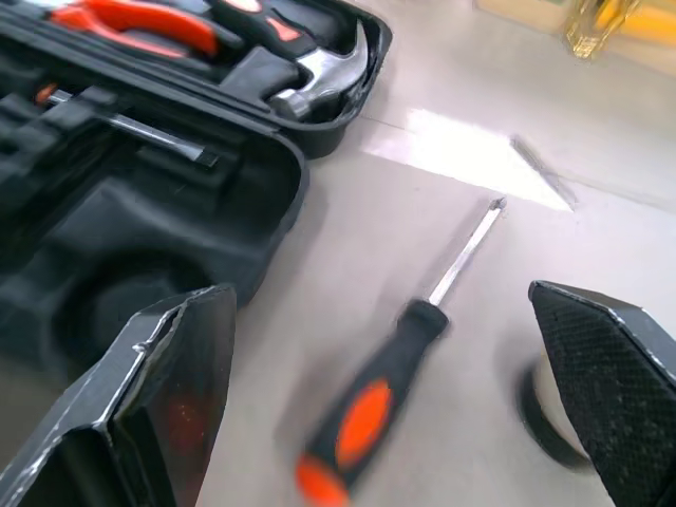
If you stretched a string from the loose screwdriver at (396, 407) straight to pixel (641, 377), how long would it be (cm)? About 11.6 centimeters apart.
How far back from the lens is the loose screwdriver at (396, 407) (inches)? Close to 6.6 inches.
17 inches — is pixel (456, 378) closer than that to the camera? Yep
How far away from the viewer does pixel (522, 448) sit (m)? About 0.173 meters.
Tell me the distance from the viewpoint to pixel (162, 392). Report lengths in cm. It's 6.0 centimeters away.
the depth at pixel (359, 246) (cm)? Estimated at 21.2 centimeters.
